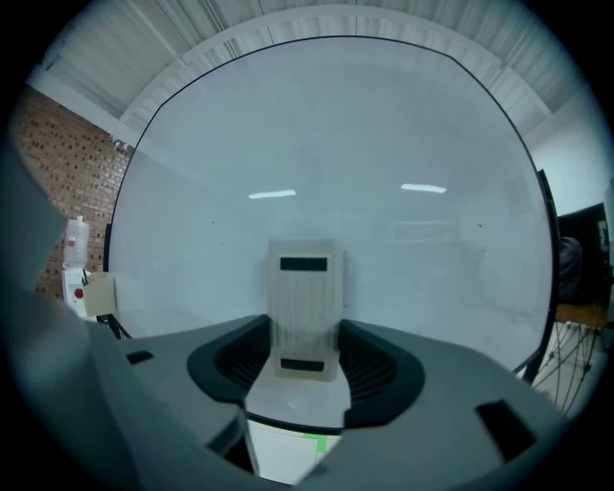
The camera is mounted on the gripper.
Input: How much distance separates the camera from the eraser at pixel x=305, y=308? (in centimeters) Number only.
Output: 8.6
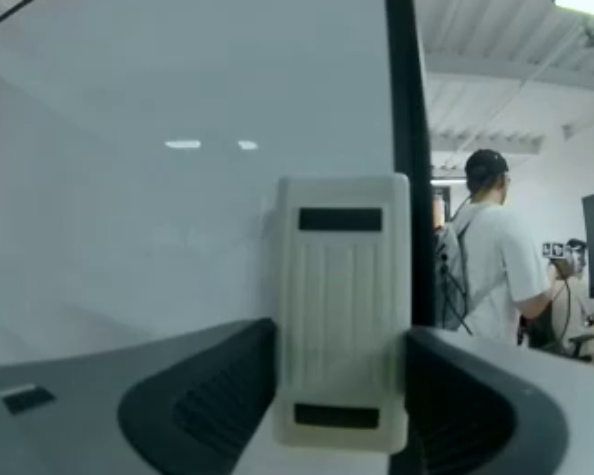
Input: How much distance separates the camera from the point at x=339, y=241? (in centimeters) Number only.
Output: 10.2
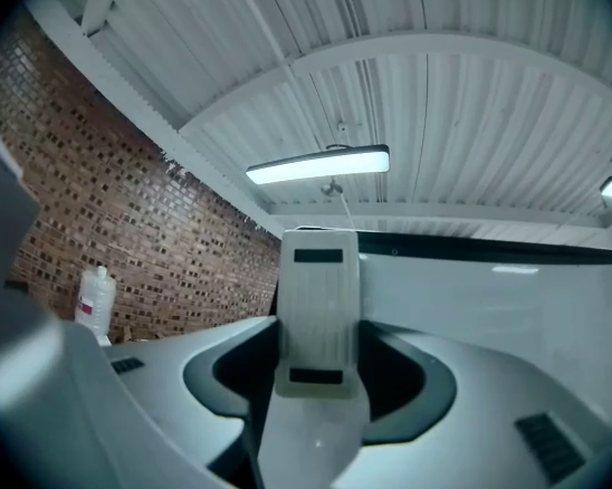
Input: How much distance separates the camera from the point at x=184, y=271? (in centimeters) Number only.
Output: 156.3
